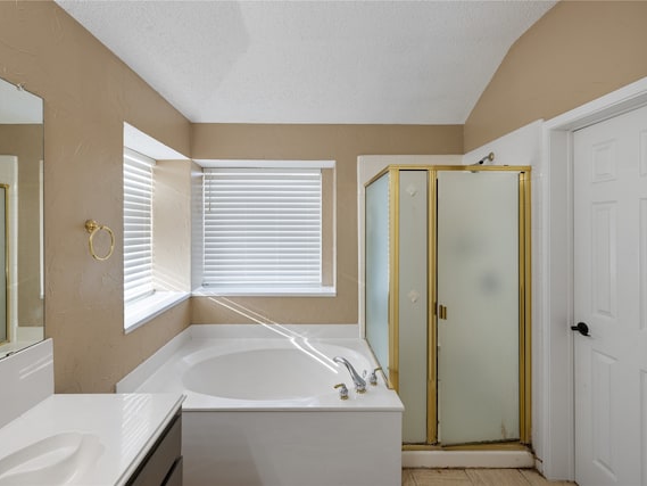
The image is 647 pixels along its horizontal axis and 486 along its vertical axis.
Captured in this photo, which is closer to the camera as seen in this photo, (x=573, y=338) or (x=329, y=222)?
(x=573, y=338)

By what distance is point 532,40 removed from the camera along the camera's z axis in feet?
6.34

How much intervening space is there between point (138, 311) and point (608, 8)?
2969 millimetres

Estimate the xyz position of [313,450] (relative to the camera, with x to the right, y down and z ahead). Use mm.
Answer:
(-52, 1040, 1694)

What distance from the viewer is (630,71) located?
1409 mm

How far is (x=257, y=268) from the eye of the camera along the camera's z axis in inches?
119

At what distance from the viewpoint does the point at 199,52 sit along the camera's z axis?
192cm

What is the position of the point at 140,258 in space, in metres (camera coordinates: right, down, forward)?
(-1.39, 0.12, 2.54)

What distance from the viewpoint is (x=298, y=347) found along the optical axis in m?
2.66

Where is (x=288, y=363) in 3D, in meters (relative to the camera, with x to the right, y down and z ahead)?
(-0.27, 0.93, 2.61)

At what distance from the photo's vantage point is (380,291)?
7.24 feet

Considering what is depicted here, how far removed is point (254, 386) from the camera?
8.35 ft

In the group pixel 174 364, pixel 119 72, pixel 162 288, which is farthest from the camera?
pixel 162 288

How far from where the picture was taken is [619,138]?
5.11ft

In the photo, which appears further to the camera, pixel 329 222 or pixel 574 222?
pixel 329 222

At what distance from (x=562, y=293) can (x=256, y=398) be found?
211 cm

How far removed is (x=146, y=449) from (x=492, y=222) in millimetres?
1929

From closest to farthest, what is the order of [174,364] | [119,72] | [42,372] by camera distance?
[42,372] → [119,72] → [174,364]

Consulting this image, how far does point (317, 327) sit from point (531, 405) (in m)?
1.51

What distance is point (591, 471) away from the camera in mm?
1724

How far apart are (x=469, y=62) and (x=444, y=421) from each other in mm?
2224

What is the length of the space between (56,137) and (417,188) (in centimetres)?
170

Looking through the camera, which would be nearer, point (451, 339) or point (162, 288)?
point (451, 339)
